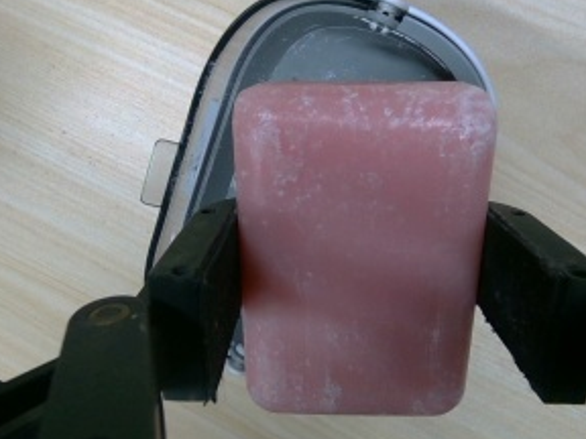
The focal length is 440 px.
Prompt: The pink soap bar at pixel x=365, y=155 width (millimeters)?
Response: About 46 mm, judging by the image.

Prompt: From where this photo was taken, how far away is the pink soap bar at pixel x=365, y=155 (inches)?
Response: It's roughly 3.1 in from the lens.

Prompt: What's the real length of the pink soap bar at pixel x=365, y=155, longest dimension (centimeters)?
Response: Roughly 6.6 cm at its longest.

